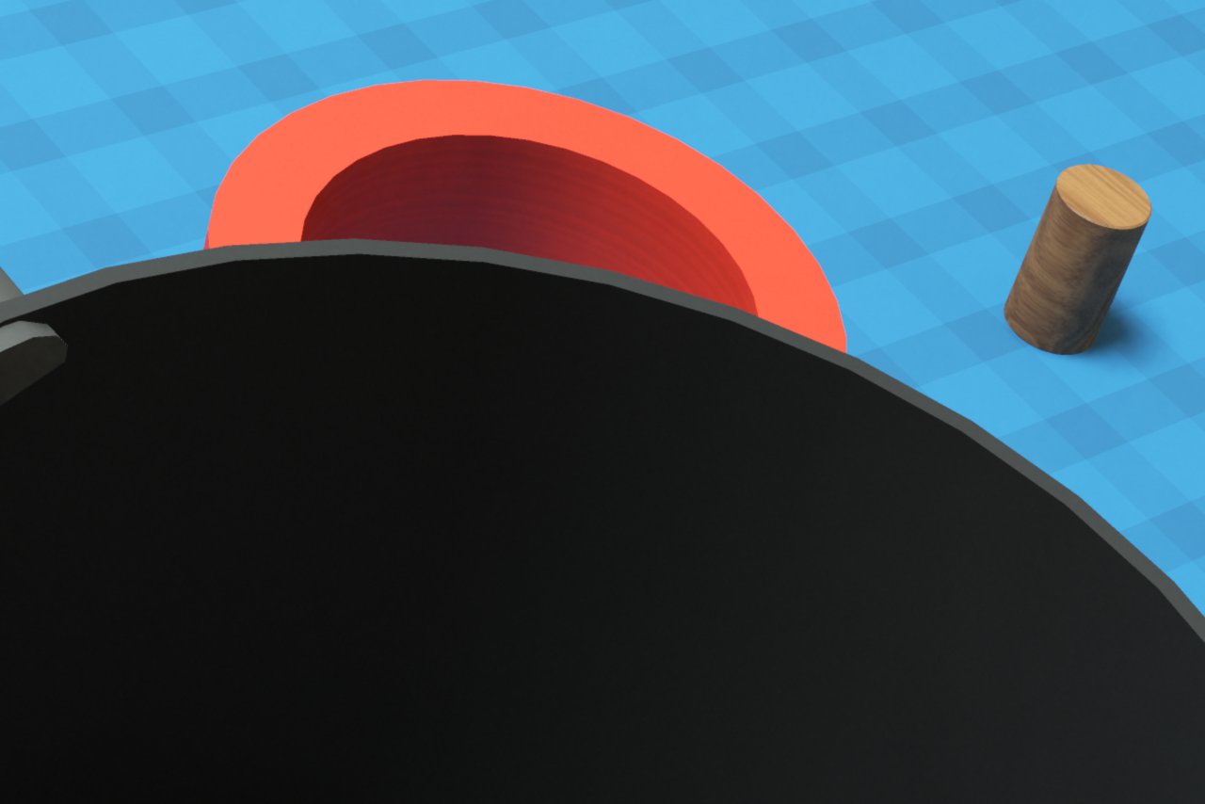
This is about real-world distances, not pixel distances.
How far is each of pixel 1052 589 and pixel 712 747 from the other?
0.226 ft

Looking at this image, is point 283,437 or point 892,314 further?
point 892,314

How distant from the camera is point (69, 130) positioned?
0.661 m

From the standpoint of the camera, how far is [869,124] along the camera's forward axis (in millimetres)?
725

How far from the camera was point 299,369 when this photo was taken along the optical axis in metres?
0.482

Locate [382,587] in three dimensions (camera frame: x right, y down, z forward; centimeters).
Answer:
(-3.1, 2.6, 51.3)

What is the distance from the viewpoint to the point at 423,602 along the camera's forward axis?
1.691 ft

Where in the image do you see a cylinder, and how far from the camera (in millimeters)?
(1077, 259), 669 millimeters

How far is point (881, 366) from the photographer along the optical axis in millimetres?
668

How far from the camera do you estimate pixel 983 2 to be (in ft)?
2.522

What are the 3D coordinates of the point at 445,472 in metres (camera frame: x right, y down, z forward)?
(-0.022, 0.010, 0.500)

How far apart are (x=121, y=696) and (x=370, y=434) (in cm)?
5.5

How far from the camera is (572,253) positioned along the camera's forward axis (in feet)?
2.054

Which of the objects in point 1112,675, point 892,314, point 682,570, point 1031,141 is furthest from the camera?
point 1031,141

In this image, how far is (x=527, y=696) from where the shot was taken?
526mm

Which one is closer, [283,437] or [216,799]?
[283,437]

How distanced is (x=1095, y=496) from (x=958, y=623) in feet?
0.568
